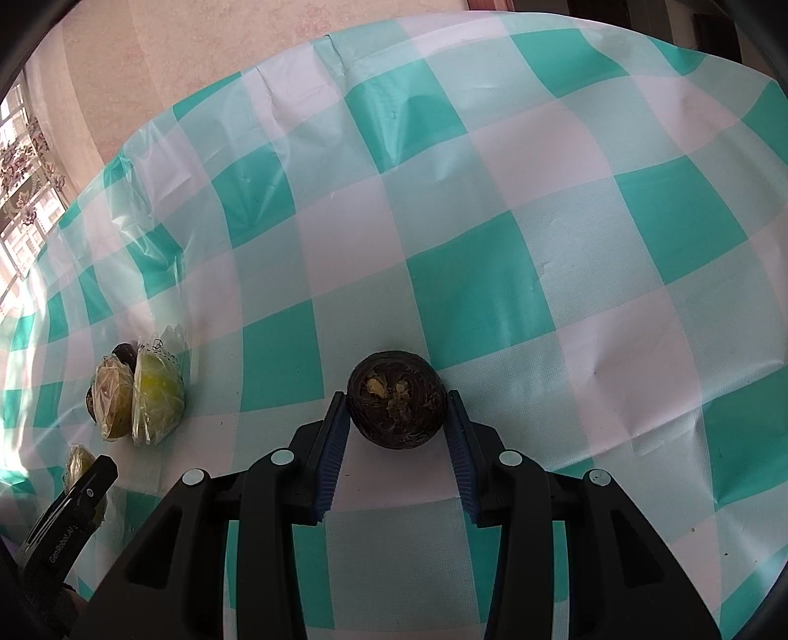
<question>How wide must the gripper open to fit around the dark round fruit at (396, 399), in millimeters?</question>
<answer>Width-wise, the dark round fruit at (396, 399) comes in at 37 mm.</answer>
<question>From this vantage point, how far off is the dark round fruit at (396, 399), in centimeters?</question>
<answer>Along the camera's viewing axis, the dark round fruit at (396, 399) is 10.4 cm out.</answer>
